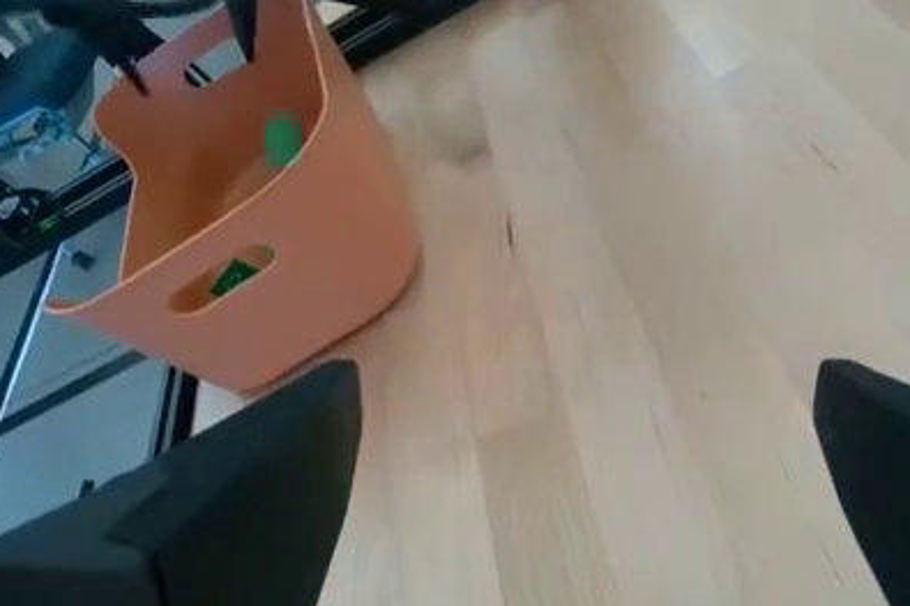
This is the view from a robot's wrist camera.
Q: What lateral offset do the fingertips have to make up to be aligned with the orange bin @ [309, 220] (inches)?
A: left: 4.4 inches
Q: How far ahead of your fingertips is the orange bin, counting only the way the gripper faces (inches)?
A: 9.9 inches
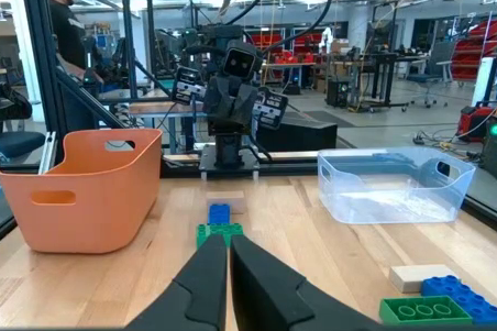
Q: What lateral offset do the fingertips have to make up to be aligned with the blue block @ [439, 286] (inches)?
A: right: 8.8 inches
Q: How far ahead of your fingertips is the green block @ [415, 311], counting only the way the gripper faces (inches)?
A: 6.3 inches
